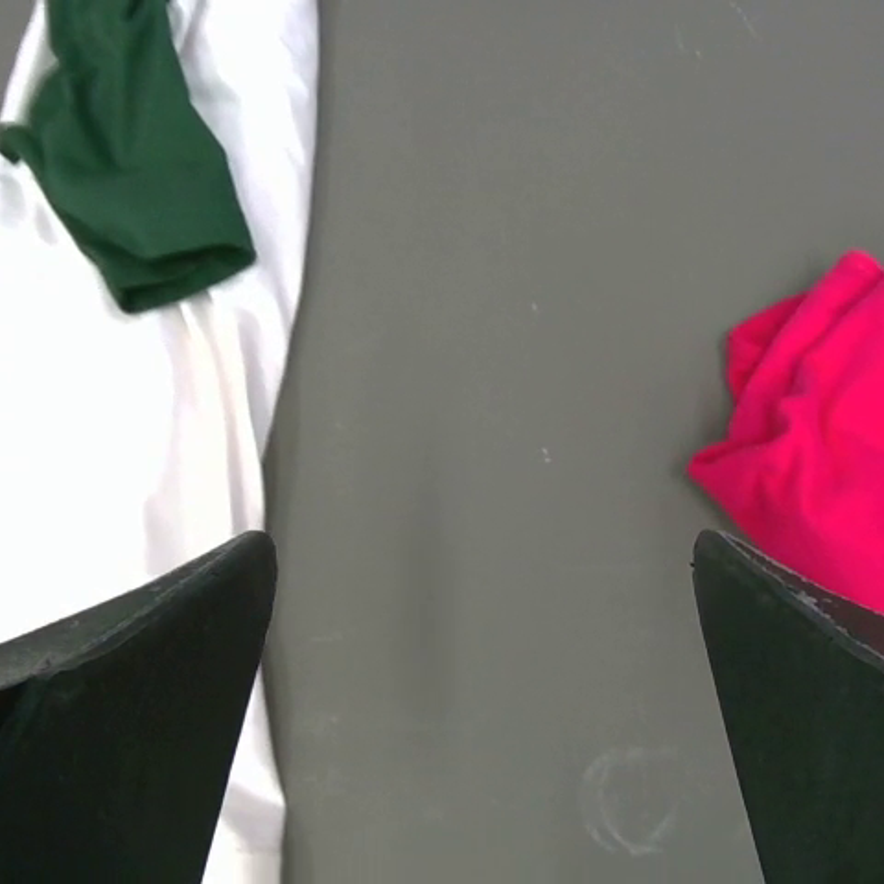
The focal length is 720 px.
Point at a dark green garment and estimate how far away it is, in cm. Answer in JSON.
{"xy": [126, 161], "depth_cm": 37.0}
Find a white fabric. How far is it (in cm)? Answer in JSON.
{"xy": [105, 442], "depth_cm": 35.2}
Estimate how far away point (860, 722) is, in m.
0.08
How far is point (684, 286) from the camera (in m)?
0.42
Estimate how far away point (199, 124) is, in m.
0.36
